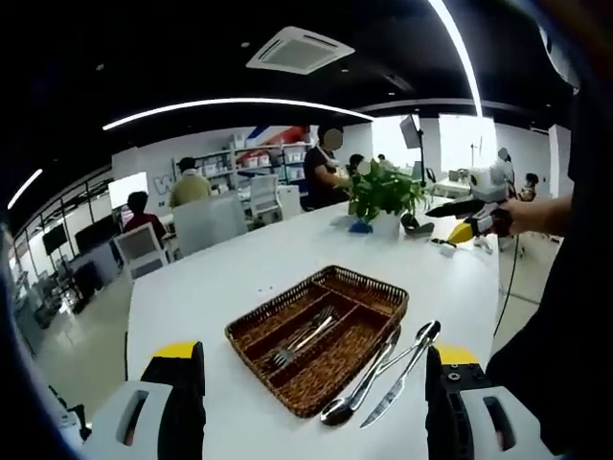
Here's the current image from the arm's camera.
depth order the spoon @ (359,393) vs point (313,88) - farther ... point (313,88)
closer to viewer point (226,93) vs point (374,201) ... point (374,201)
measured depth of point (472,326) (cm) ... 34.3
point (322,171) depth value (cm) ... 151.0
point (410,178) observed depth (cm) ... 70.4
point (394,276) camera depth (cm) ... 58.4
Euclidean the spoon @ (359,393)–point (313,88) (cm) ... 418.0
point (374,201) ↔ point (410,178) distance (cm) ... 17.9
